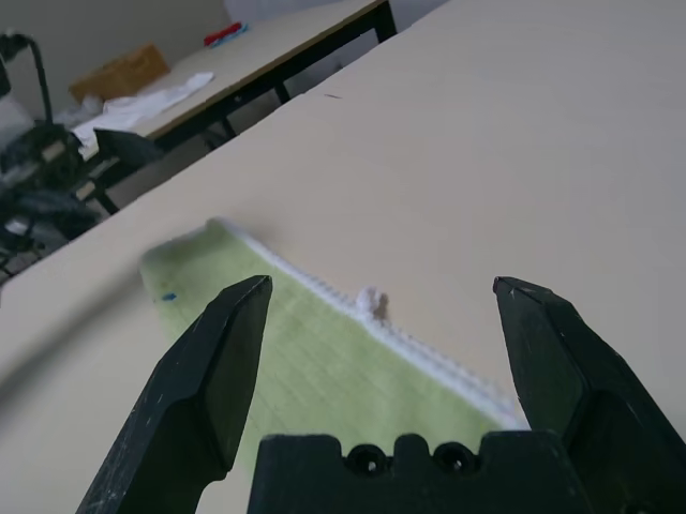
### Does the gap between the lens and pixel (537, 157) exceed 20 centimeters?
yep

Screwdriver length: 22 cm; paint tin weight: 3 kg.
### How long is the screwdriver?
The screwdriver is 22 cm long.

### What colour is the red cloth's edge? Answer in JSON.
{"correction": "The cloth is light green, not red", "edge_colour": "white"}

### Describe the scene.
A black gripper is over a pale table, where a light green cloth item with a white edge lies. Behind it is another table with a brown box, some white material and a small red and blue object. Dark equipment stands at the left.

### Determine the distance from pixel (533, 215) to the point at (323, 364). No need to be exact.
Around 19 centimeters.

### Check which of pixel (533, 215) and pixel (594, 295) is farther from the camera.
Pixel (533, 215) lies farther out.

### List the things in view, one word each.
Cloth, tables, box, gripper

